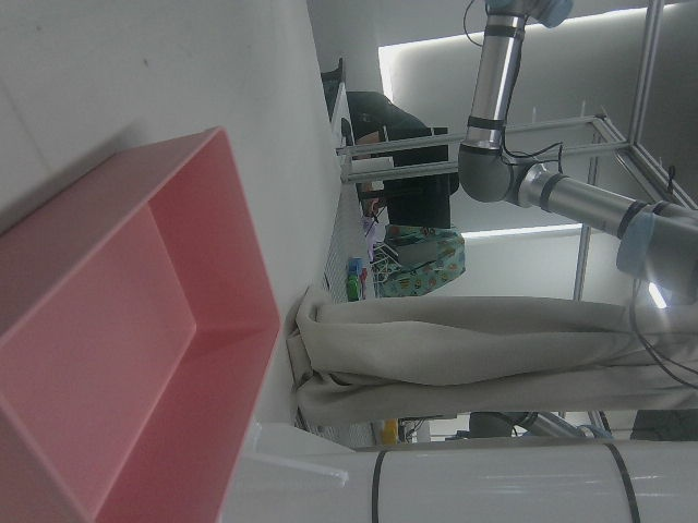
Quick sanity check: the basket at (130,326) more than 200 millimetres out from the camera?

Yes

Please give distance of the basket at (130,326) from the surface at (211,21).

Approx. 473 millimetres

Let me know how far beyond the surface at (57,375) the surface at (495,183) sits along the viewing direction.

Approx. 778 millimetres

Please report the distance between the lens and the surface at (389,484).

Approx. 557 millimetres

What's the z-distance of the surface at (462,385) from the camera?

Approx. 920 millimetres

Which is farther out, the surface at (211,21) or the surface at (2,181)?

The surface at (211,21)

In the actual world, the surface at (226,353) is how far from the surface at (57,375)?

Approx. 193 millimetres

